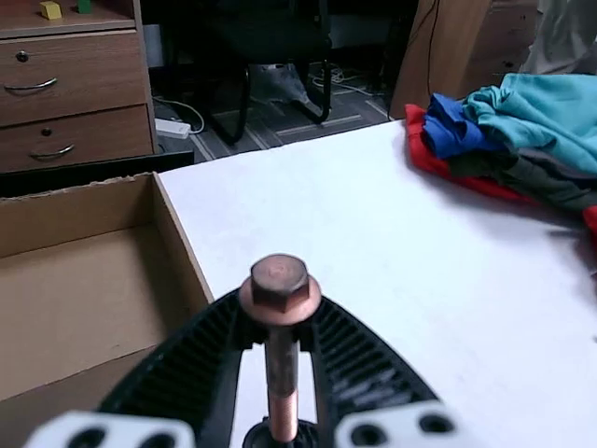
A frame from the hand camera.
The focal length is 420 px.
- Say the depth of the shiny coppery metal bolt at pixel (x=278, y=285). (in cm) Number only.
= 11
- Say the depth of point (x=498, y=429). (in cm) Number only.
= 27
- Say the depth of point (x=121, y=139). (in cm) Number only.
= 123
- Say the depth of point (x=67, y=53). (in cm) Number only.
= 99
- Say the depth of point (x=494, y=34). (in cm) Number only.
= 190
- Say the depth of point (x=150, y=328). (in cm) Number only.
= 29
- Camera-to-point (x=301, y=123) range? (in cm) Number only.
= 216
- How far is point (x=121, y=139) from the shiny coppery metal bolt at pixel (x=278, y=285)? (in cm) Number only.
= 126
